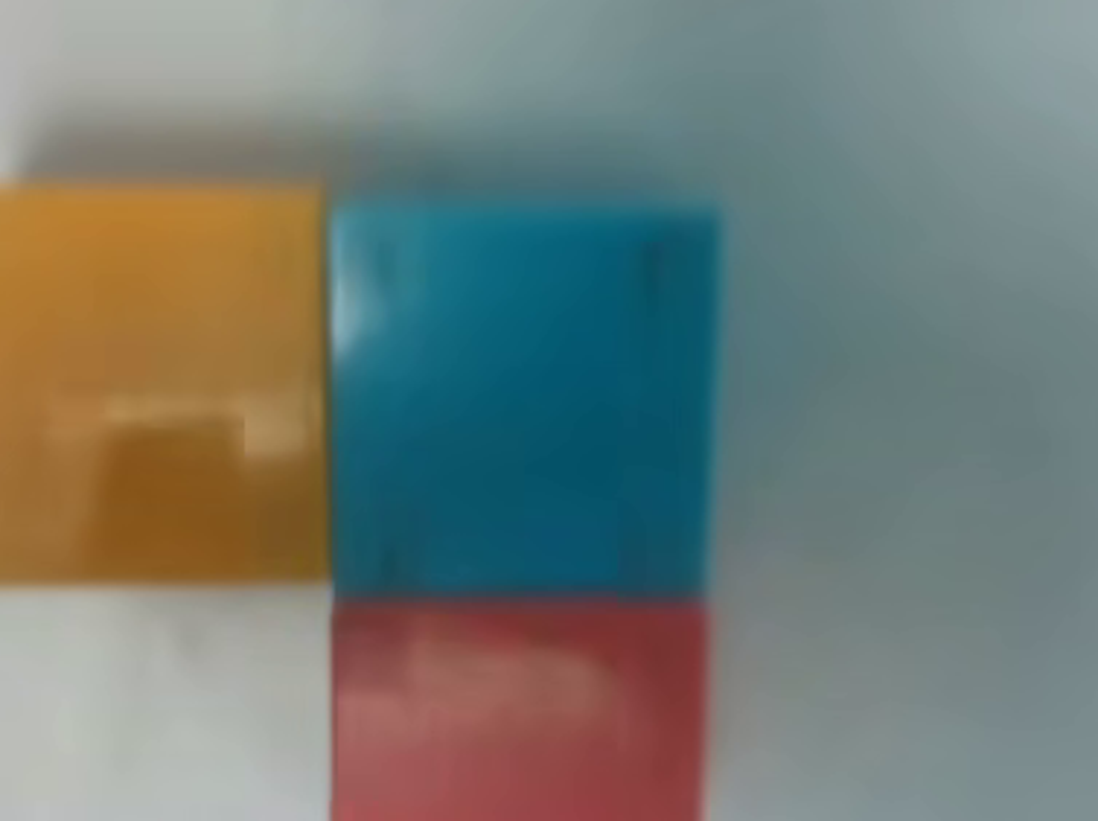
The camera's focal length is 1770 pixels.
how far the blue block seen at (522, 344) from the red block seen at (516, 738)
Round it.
4 centimeters
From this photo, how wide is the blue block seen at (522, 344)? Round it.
4 centimeters
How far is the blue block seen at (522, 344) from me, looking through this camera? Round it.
19 centimeters
